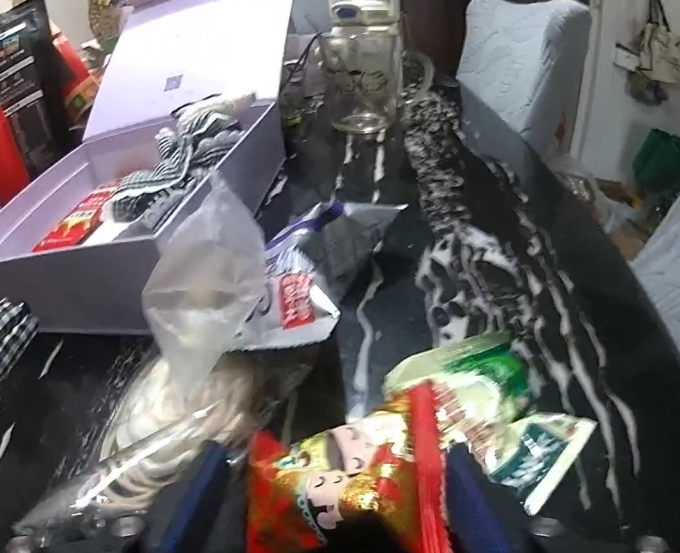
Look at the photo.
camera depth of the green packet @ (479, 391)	13.2 cm
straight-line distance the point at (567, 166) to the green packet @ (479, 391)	191.4 cm
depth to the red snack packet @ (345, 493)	9.1 cm
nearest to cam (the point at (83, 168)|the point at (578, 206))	the point at (578, 206)
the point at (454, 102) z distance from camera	53.1 cm
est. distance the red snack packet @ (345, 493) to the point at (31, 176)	49.9 cm
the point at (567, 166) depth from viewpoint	162.2 cm
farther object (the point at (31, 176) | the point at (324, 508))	the point at (31, 176)
